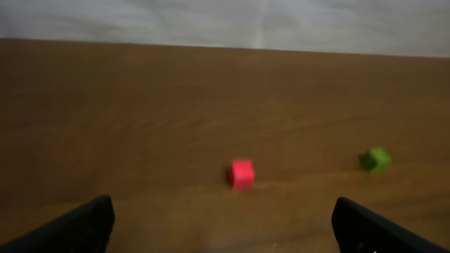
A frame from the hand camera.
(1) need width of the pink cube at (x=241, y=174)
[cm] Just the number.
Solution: 3.0
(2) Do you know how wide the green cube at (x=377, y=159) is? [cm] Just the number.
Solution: 4.0
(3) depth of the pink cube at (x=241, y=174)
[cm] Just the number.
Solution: 29.5
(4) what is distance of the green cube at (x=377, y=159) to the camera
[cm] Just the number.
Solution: 35.2
